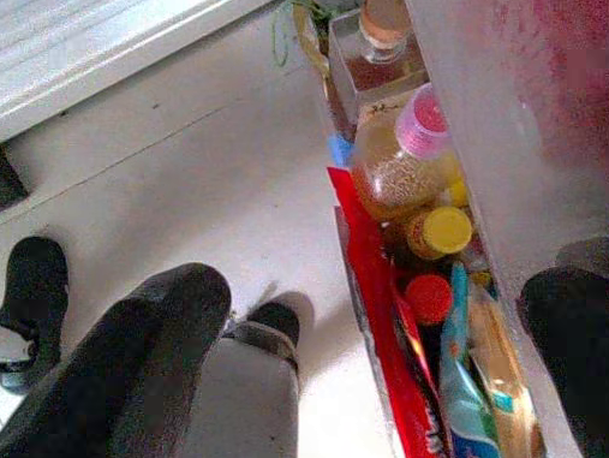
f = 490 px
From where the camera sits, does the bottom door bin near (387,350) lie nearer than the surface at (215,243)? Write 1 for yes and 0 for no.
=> 1
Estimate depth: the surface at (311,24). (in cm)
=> 55.0 cm.
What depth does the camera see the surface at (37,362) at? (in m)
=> 0.585 m.
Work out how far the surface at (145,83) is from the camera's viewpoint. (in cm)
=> 60.3 cm.
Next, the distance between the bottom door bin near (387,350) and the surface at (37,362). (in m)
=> 0.444 m.
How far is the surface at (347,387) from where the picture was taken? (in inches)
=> 24.2 in.
